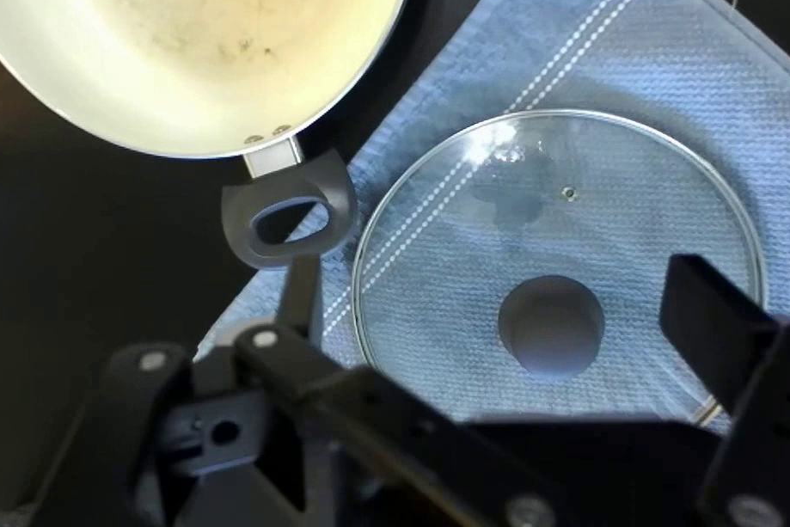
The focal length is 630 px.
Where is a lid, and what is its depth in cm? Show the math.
Location: (529, 229)
Edge pixels: (355, 262), (763, 267)
Span in the image = √((763 - 355)² + (267 - 262)²) = 408 px
Real span ≈ 25.8 cm
Distance = focal length · real span / span in the image = 630 · 25.8 / 408 = 39.8 cm
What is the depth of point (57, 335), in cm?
49.3
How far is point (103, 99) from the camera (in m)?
0.39
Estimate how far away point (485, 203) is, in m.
0.41
